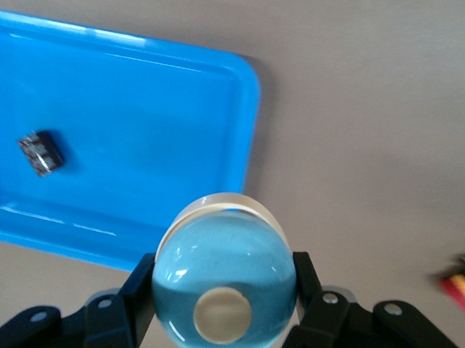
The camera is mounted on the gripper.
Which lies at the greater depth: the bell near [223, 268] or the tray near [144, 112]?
tray
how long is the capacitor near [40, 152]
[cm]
4.5
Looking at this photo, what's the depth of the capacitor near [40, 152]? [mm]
347
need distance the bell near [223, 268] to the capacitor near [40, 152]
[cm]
31.6
